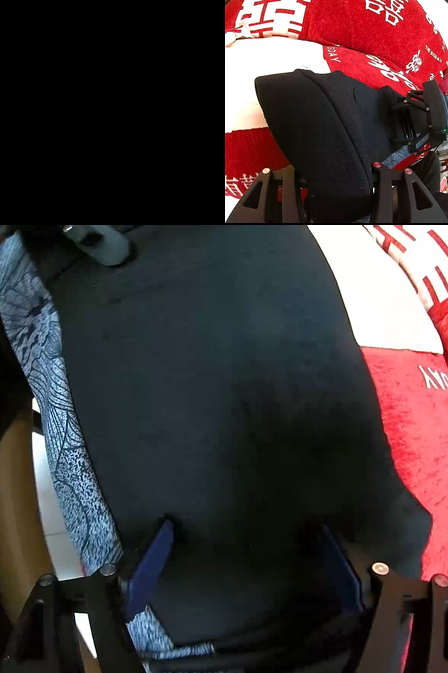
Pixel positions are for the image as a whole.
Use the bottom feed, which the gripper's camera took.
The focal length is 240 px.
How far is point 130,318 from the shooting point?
12.0 cm

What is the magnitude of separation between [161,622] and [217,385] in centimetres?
13.2

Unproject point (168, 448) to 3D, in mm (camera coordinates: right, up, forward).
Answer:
(-27, 1, 113)

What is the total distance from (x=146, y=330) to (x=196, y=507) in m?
0.102

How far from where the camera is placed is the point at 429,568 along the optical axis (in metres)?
0.135

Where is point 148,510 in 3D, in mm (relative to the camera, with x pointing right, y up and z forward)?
(-37, -29, 109)

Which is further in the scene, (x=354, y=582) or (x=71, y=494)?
(x=71, y=494)

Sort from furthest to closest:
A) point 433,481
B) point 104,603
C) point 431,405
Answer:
1. point 431,405
2. point 433,481
3. point 104,603

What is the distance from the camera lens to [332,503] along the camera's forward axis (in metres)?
0.108

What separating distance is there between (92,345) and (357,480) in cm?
16.9

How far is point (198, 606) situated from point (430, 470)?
224mm

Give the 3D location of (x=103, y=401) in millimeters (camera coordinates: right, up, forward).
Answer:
(-65, 25, 113)

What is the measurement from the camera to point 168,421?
4.50 inches

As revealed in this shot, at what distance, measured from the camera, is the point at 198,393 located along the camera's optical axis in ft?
0.383

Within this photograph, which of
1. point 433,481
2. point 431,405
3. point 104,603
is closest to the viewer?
point 104,603

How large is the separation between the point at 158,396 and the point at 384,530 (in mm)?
139

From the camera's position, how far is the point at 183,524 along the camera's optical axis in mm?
109

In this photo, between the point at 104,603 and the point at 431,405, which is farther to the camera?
the point at 431,405

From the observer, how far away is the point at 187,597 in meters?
0.104

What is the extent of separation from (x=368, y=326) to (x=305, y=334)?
0.134 m

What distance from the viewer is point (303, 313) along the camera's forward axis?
13.5cm

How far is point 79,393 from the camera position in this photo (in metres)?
0.112

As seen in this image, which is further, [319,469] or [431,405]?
[431,405]
